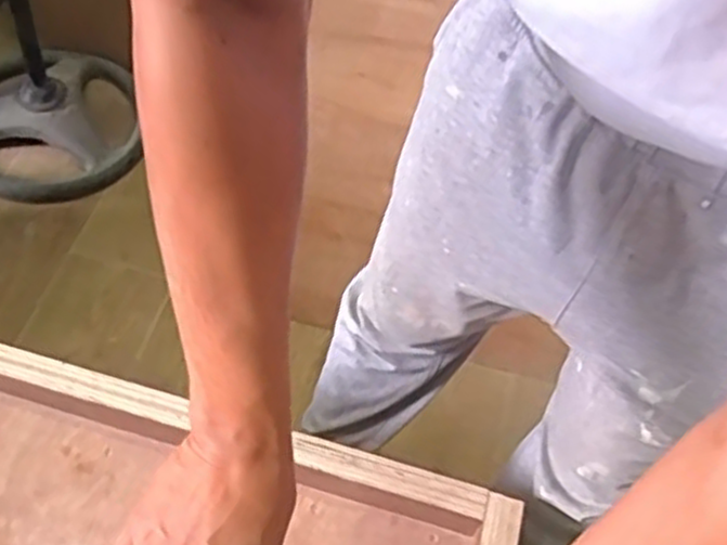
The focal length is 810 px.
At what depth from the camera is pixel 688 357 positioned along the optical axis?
615 mm

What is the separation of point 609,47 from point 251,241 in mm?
180

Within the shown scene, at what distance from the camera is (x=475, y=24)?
24.08 inches

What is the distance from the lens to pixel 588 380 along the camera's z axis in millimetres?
707

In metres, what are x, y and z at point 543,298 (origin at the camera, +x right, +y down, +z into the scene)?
(0.141, 0.025, 0.682)

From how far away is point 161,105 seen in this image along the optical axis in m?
0.388

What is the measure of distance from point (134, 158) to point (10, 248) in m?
0.284

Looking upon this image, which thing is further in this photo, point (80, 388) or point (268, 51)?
point (80, 388)

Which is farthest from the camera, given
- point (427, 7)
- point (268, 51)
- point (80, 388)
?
point (427, 7)

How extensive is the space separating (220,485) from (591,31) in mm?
283

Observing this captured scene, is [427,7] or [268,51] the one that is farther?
[427,7]

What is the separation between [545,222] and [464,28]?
0.149m

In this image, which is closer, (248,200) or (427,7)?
(248,200)

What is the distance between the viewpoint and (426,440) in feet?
4.140

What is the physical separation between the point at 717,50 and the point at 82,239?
4.177ft

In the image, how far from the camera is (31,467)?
77.6cm

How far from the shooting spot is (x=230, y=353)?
42.8cm

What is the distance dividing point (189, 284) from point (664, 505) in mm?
257

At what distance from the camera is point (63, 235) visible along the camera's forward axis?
1427 mm

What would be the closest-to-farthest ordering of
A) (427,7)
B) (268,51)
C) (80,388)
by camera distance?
1. (268,51)
2. (80,388)
3. (427,7)

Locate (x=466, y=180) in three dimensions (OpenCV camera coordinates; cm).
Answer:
(7.5, -6.6, 65.8)

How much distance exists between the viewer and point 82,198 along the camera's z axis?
1471 millimetres

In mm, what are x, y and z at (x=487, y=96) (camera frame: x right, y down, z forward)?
(82, -118, 614)
